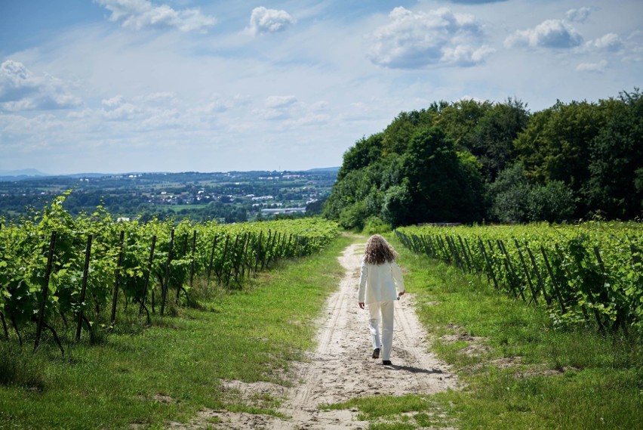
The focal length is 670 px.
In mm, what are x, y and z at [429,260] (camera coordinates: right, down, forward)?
(5449, 2278, 33469)

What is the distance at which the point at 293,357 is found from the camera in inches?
478

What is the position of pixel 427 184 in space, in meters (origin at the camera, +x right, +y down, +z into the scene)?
(11.49, -3.35, 72.06)

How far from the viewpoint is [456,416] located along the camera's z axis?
8.12 m

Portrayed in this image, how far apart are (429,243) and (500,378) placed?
26417 mm

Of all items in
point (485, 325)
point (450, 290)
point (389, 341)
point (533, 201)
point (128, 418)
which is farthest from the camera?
point (533, 201)

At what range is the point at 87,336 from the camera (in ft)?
36.5

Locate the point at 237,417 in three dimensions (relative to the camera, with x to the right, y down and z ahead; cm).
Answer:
(-104, 250, 821)

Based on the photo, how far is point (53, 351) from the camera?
964cm

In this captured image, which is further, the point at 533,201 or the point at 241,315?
the point at 533,201

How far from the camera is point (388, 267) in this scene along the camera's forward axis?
1205 centimetres

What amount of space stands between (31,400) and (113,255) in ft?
18.4

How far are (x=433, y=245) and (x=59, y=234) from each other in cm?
2473

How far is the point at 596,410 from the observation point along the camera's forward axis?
7.80 m

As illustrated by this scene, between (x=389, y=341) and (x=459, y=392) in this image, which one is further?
(x=389, y=341)

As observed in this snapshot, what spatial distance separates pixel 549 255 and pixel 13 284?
1134 centimetres

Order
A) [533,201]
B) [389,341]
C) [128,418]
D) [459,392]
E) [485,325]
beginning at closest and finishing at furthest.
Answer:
[128,418] → [459,392] → [389,341] → [485,325] → [533,201]

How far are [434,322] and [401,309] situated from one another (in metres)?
3.36

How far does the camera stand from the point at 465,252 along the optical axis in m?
24.5

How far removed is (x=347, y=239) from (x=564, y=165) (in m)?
23.4

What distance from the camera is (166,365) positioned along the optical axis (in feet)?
32.9

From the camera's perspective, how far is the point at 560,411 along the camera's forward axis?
26.0 ft

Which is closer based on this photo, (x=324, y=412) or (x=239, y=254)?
(x=324, y=412)
